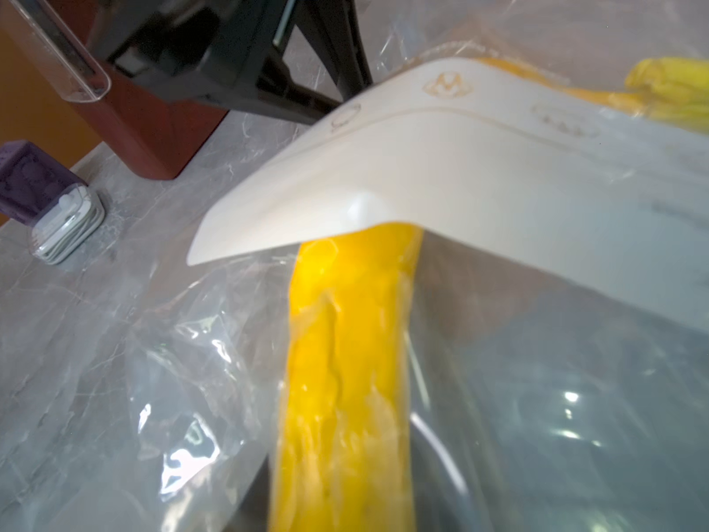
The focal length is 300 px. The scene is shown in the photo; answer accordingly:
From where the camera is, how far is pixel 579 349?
104mm

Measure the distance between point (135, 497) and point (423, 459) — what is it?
5.04 inches

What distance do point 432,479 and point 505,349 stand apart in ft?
0.16

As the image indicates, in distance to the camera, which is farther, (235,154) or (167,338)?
(235,154)

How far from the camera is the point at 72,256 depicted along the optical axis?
0.796 ft

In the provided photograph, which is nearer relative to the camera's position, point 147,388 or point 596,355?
point 596,355

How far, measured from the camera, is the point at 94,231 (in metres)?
0.25

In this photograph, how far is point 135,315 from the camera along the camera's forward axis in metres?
0.18

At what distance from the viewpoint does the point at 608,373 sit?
0.10m

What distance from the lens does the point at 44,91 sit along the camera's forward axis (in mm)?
317

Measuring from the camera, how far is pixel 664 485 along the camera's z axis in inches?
3.33

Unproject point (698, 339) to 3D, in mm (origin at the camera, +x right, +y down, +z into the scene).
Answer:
(106, 21, 96)

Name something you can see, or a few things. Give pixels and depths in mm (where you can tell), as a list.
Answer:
- banana (347, 369)
- white label panel (435, 174)
- purple box (20, 180): 253 mm

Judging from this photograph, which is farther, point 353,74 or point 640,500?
point 353,74

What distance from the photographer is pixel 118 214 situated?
0.25m

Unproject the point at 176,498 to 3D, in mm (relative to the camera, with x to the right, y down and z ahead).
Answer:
(-75, 91, 124)

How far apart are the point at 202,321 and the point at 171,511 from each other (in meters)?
0.08
